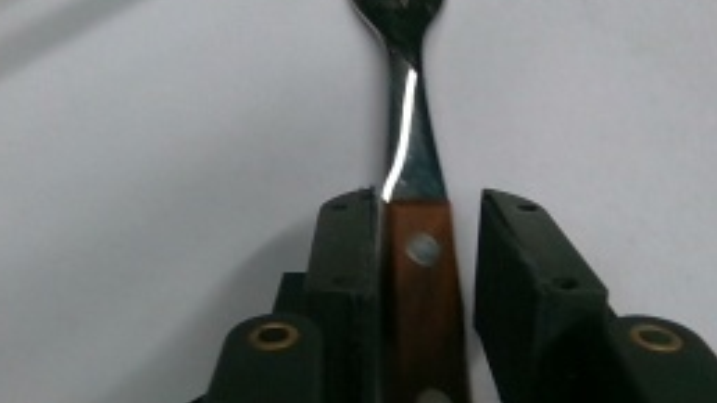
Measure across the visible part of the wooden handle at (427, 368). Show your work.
True size ≈ 1.1 cm
Edge pixels: (387, 370), (465, 367)
Size in pixels = √((465 - 387)² + (370 - 367)²) = 78 px
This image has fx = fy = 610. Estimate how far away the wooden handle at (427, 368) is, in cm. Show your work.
Depth = focal length · true size / size in pixels = 610 · 1.1 / 78 = 8.6 cm
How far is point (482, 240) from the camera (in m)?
0.094
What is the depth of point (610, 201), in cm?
12.4
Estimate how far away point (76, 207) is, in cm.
11.5
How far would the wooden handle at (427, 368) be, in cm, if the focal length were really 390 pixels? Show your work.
Depth = focal length · true size / size in pixels = 390 · 1.1 / 78 = 5.5 cm
